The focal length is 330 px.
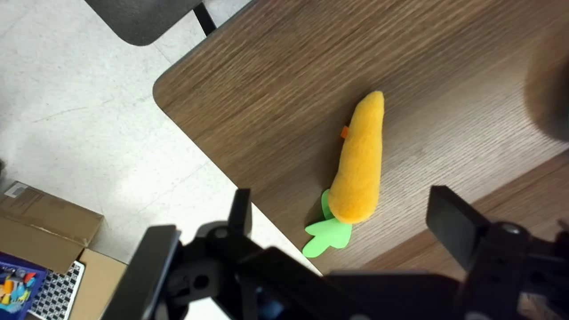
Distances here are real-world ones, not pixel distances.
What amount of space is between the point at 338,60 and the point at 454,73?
0.100 metres

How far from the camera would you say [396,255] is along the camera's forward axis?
36.8 cm

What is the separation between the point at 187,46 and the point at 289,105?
0.699 metres

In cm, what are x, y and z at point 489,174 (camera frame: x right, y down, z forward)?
(20.3, 1.4, 32.5)

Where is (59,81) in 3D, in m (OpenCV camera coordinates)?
(-0.621, -0.221, 0.898)

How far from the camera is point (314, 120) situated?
277 mm

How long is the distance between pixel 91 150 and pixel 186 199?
0.326 meters

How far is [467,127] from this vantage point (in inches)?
11.66

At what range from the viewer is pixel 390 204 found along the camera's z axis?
33.1 cm

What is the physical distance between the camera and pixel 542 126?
11.91 inches

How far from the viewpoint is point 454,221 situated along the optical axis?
13.9 centimetres

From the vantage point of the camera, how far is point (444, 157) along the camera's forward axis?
31.0cm

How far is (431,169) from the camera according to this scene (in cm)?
31.5

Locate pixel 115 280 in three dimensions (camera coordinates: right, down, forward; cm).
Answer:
(-56.1, 39.4, 107.7)

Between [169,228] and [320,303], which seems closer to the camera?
[320,303]

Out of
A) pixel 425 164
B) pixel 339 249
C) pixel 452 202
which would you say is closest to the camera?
pixel 452 202

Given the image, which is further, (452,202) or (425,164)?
(425,164)

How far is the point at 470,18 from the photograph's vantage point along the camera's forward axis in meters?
0.249

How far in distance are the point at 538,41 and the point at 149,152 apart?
989 millimetres

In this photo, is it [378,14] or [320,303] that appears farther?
[378,14]

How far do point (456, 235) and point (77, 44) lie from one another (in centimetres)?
100.2

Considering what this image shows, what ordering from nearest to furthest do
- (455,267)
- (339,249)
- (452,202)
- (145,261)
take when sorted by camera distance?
(145,261), (452,202), (339,249), (455,267)

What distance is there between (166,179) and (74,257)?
1.121 ft
